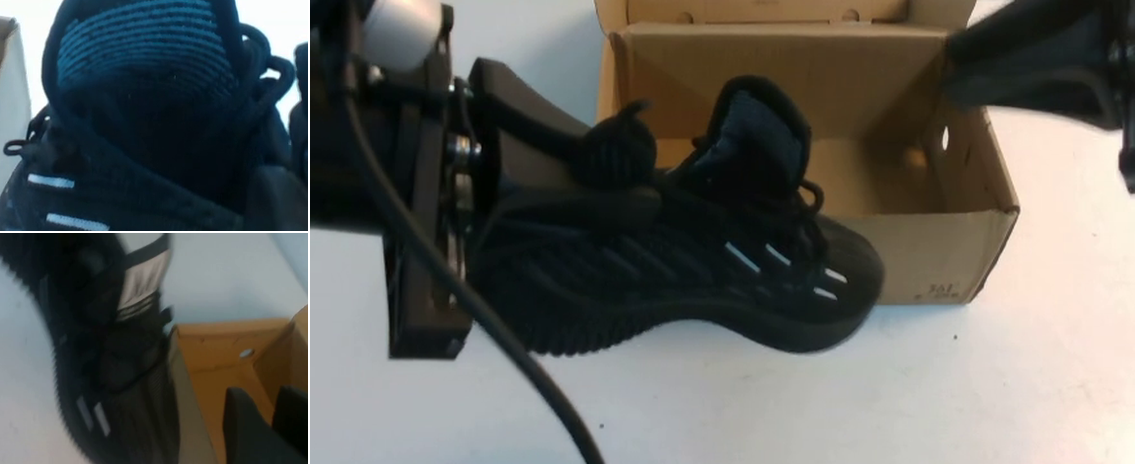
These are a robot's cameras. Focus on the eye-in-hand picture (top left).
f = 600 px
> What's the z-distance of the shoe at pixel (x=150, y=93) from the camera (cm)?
16.0 centimetres
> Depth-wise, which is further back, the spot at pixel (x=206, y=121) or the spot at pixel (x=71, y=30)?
the spot at pixel (x=206, y=121)
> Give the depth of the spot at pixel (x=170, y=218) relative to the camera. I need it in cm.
13.6 centimetres
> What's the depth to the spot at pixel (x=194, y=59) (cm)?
15.6 centimetres
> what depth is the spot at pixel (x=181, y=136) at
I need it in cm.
16.8 centimetres
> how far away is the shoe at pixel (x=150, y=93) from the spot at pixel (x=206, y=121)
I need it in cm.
1.8 centimetres
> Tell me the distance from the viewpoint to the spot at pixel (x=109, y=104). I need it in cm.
15.6 centimetres
